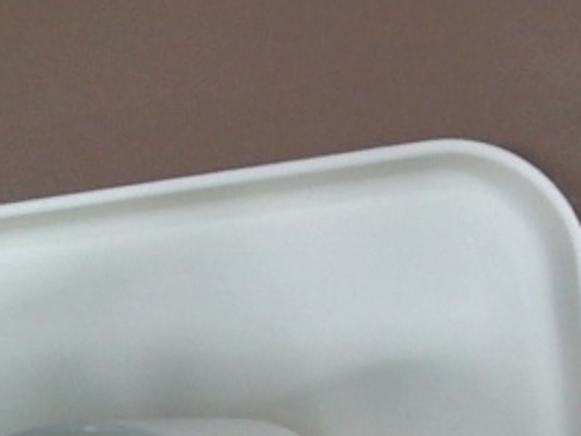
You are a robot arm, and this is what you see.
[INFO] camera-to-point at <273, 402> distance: 21 centimetres
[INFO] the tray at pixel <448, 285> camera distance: 20 centimetres
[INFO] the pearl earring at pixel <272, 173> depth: can't see any pearl earring
